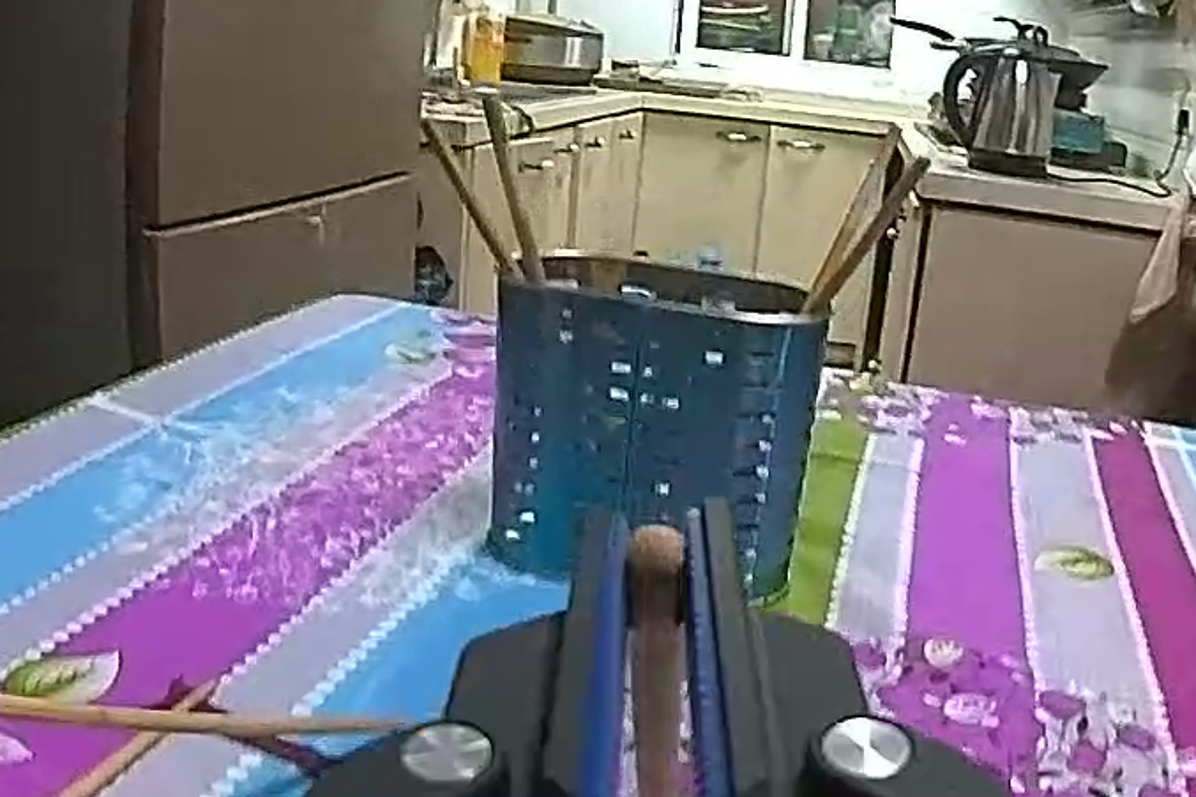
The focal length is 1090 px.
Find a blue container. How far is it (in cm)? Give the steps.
Location: (647, 398)
Endpoints: (496, 407), (808, 442)
Apparent size = √((808 − 496)² + (442 − 407)²) = 314 px
Physical size ≈ 14.4 cm
Distance = focal length × physical size ÷ apparent size = 1090 × 14.4 ÷ 314 = 50.0 cm
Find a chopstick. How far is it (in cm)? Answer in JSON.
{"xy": [186, 718], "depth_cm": 35.2}
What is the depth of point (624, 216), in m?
3.232
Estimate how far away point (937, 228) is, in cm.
179.4
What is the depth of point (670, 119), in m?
3.356
